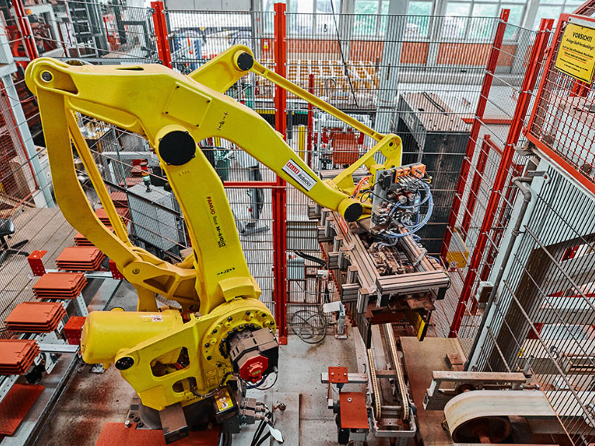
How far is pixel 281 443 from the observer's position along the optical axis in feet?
14.2

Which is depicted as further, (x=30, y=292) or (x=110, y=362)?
(x=30, y=292)

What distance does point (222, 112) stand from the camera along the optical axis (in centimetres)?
292

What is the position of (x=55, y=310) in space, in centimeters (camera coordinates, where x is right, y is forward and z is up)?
(-248, 442, -90)

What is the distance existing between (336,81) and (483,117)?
1.75 m

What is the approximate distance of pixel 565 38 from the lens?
2806 millimetres

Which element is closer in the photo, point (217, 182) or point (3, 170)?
point (217, 182)

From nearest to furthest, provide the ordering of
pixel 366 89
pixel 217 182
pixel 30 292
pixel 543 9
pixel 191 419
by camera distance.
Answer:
1. pixel 217 182
2. pixel 191 419
3. pixel 366 89
4. pixel 30 292
5. pixel 543 9

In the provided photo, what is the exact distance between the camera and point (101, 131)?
8.02m

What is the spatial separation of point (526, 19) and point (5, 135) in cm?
1676

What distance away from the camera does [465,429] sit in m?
3.48

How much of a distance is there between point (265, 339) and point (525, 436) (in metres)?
2.31

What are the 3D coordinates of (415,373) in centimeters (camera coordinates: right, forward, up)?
(122, 447, -156)

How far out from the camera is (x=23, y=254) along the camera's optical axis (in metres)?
6.21

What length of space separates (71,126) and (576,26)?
3353mm

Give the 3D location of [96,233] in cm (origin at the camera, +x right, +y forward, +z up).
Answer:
(-155, 333, -8)

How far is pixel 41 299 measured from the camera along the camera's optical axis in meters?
5.05

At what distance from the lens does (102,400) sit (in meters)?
4.67

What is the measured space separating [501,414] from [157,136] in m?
3.07

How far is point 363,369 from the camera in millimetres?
4654

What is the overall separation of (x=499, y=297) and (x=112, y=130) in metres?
5.13

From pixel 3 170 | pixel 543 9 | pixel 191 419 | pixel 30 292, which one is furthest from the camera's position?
pixel 543 9
